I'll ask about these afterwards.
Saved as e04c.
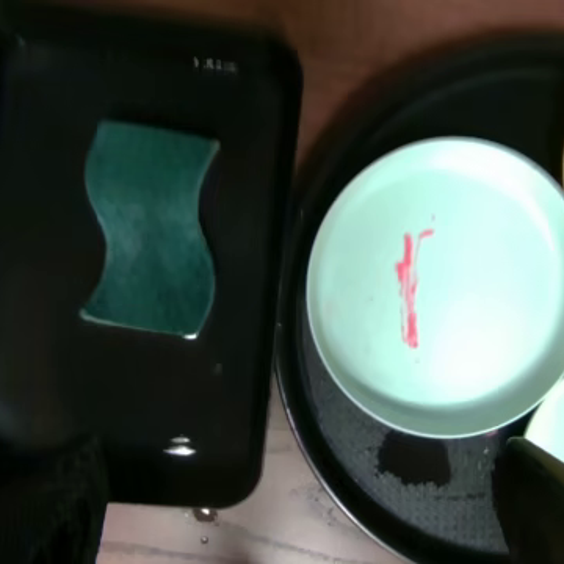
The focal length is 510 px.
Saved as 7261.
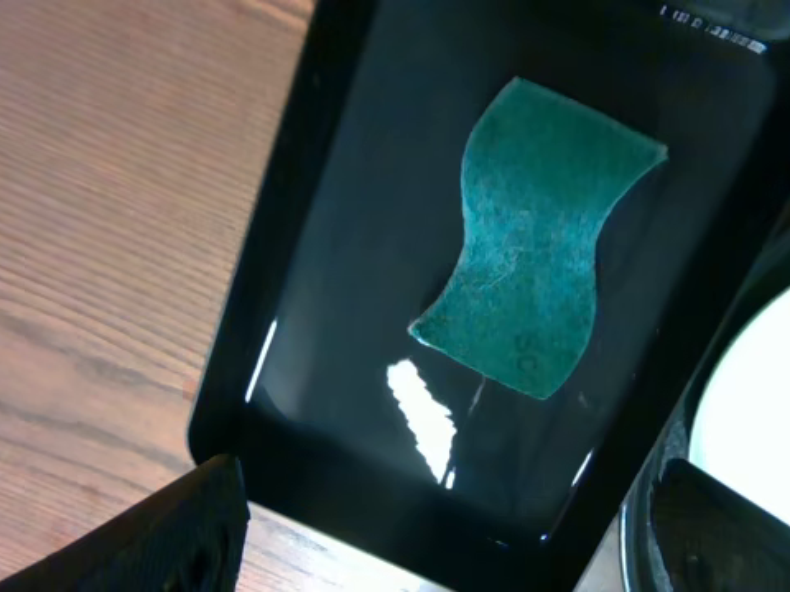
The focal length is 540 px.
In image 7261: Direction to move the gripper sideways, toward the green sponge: right.
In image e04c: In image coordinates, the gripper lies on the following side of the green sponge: right.
